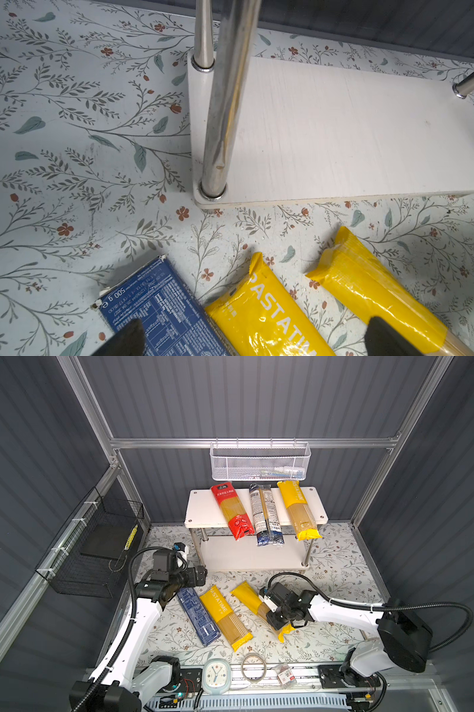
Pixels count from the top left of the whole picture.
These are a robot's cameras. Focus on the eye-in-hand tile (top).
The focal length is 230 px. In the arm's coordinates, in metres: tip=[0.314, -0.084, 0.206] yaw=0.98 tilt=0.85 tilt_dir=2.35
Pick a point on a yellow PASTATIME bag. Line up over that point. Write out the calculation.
Yellow PASTATIME bag: pixel (274, 324)
Where the gripper would land: (218, 307)
Gap right in the image ~ 0.064 m
Gap up in the image ~ -0.016 m
Image right, in the arm's axes = (cos(yaw), sin(yaw)) = (cos(0.98), sin(0.98)) = (0.557, 0.830)
Image up, in the arm's axes = (-sin(yaw), cos(yaw)) = (-0.830, 0.557)
Move = gap right * image right + gap up * image up = 0.064 * (0.557, 0.830) + (-0.016) * (-0.830, 0.557) = (0.049, 0.044) m
Target = tip + move = (0.314, -0.084) + (0.049, 0.044) = (0.363, -0.040) m
Length of the move = sqrt(0.049**2 + 0.044**2) = 0.066 m
Lined up already (within 0.02 m)? 0.066 >= 0.02, so no
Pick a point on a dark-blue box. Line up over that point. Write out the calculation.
Dark-blue box: pixel (177, 341)
Where the gripper would land: (218, 307)
Gap right in the image ~ -0.039 m
Gap up in the image ~ -0.028 m
Image right, in the arm's axes = (cos(yaw), sin(yaw)) = (cos(0.98), sin(0.98)) = (0.557, 0.830)
Image up, in the arm's axes = (-sin(yaw), cos(yaw)) = (-0.830, 0.557)
Move = gap right * image right + gap up * image up = -0.039 * (0.557, 0.830) + (-0.028) * (-0.830, 0.557) = (0.002, -0.048) m
Target = tip + move = (0.314, -0.084) + (0.002, -0.048) = (0.316, -0.132) m
Length of the move = sqrt(0.002**2 + (-0.048)**2) = 0.048 m
Lined up already (within 0.02 m)? 0.048 >= 0.02, so no
